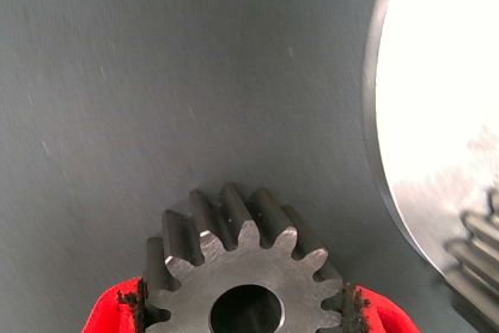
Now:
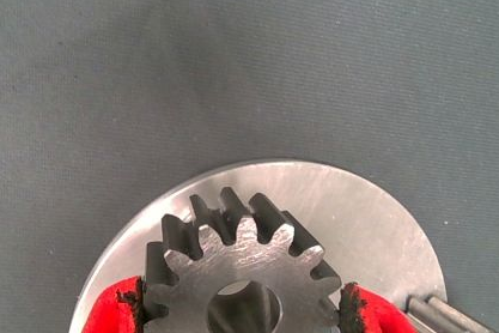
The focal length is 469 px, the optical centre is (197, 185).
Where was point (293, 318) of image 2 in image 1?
moved
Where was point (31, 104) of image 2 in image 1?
out of view
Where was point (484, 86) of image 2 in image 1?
out of view
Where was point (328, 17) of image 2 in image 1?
out of view
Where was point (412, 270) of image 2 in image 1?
out of view
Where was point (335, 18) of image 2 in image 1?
out of view
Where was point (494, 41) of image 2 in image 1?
out of view
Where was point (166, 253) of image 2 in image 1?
on the gripper
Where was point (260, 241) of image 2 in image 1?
moved
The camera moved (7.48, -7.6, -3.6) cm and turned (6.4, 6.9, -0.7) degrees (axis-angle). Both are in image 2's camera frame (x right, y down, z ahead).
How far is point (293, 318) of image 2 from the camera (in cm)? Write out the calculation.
Same point in image 1: it moved, so can't triangulate
Estimated depth ≈ 9.7 cm
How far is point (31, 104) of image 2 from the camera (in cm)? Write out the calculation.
Same point in image 1: out of view, so can't triangulate
Estimated depth ≈ 13.8 cm
